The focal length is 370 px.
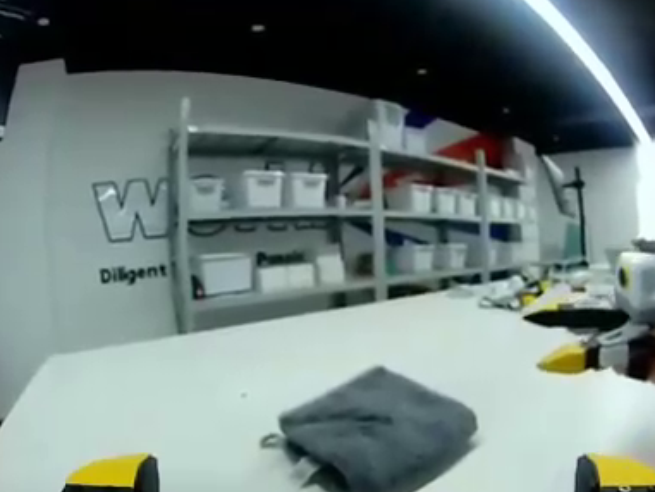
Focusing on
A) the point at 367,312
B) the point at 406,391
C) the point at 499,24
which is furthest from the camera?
the point at 499,24

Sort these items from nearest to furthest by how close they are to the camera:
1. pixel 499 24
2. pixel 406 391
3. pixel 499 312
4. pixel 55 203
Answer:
pixel 406 391 → pixel 499 312 → pixel 55 203 → pixel 499 24

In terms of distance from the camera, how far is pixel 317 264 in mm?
2977

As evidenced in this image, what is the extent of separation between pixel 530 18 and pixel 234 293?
3.34 metres

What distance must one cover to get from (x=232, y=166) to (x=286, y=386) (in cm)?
260.8

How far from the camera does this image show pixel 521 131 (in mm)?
4996

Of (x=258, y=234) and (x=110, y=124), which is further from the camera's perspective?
(x=258, y=234)

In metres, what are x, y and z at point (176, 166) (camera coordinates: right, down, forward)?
(-1.206, -0.663, 2.702)

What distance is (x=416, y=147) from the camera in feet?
11.20

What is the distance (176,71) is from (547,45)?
3.42 metres

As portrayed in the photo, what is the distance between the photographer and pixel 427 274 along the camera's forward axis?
3223mm

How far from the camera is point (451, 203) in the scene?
11.864ft

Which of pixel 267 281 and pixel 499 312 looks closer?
pixel 499 312

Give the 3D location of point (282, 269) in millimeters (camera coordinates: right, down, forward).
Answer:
(-344, 174, 2798)

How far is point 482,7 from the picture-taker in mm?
2328

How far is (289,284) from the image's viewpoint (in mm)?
2818

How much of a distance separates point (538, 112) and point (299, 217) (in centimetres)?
366.5

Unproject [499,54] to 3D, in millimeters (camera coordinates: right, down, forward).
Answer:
(1624, -1983, 2992)

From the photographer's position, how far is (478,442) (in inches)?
14.65

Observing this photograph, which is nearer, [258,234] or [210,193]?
[210,193]

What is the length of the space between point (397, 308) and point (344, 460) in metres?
1.06

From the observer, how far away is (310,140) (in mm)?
2706

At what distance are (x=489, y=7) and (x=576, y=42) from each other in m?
0.81
